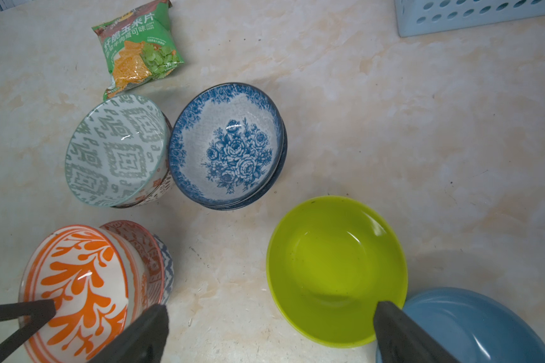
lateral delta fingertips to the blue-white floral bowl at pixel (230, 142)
About 45 millimetres left.
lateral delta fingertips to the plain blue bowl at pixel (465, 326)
About 168 millimetres right.
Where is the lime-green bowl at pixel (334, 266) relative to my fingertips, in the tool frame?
Go 65 millimetres right, 77 millimetres down and 93 millimetres forward.
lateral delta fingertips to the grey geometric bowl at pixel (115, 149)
About 183 millimetres left.
